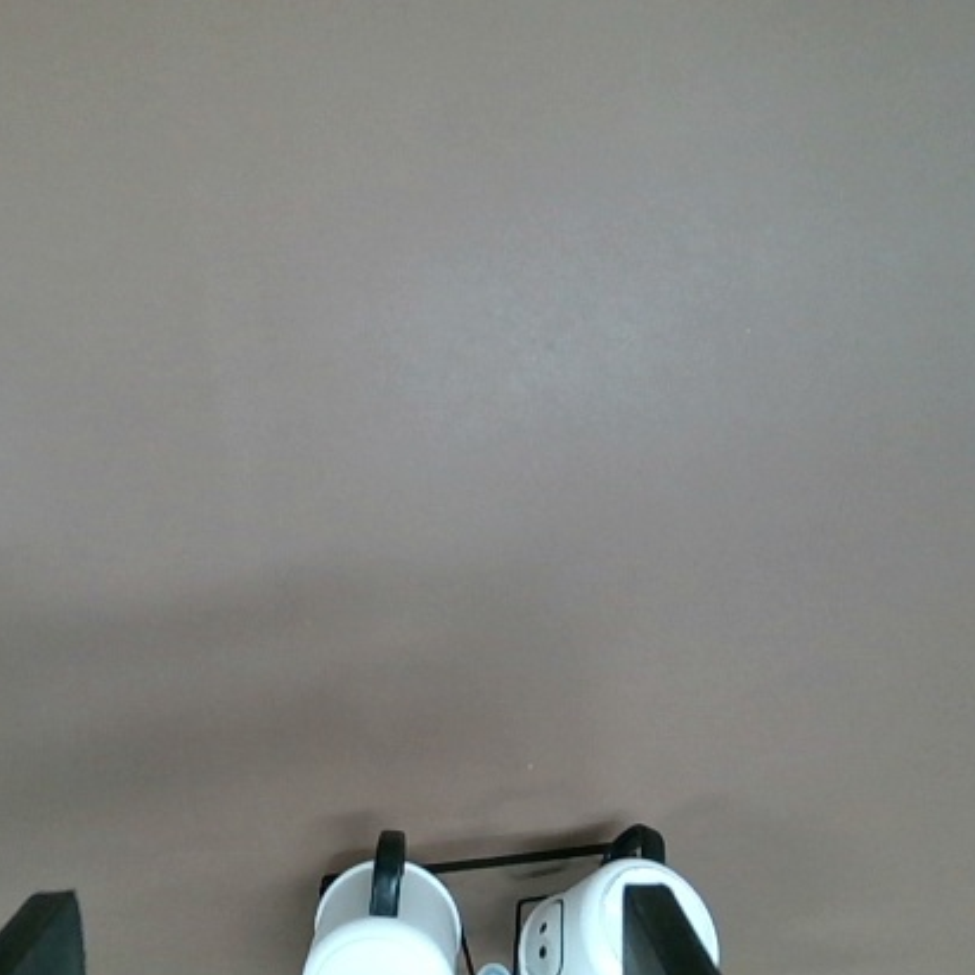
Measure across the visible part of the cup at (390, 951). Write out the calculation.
Physical size ~ 7.9 cm
Opposite edges: (316, 935), (453, 965)
Apparent size = sqrt((453 - 316)**2 + (965 - 935)**2) = 140 px
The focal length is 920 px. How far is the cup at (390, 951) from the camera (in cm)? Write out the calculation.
Distance from the camera = focal length * physical size / apparent size = 920 * 7.9 / 140 = 51.9 cm
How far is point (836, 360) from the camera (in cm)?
60.2
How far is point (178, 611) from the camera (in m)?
0.638
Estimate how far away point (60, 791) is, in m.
0.659
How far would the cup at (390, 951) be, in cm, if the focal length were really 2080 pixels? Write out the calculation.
Distance from the camera = focal length * physical size / apparent size = 2080 * 7.9 / 140 = 117.4 cm
